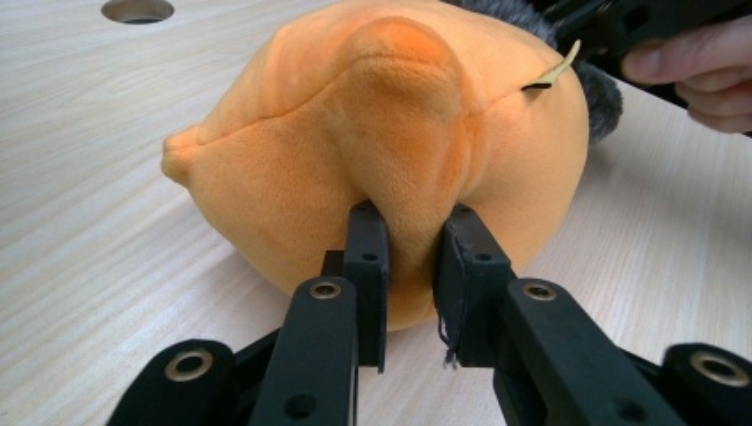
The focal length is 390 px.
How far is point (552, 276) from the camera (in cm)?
18.7
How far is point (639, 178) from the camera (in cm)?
25.1
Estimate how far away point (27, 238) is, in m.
0.16
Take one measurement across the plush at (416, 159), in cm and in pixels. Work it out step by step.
Actual size ~ 10.2 cm
Edge pixels: (284, 27), (524, 267)
Apparent size = sqrt((524 - 284)**2 + (267 - 27)**2) = 339 px
